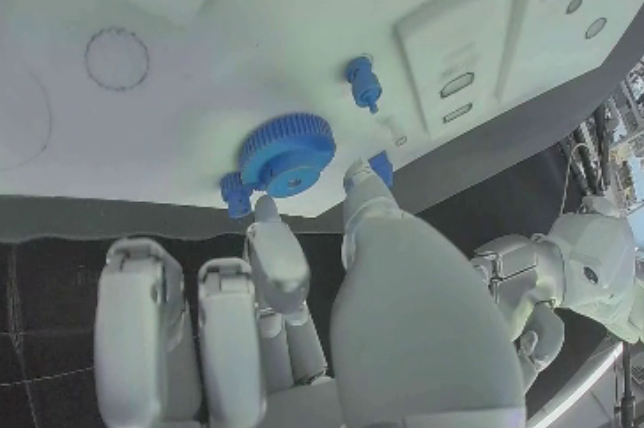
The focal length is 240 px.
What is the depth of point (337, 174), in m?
0.221
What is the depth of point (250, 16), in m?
0.064
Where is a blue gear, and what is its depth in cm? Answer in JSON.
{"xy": [287, 154], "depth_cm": 12.7}
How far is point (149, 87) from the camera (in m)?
0.068
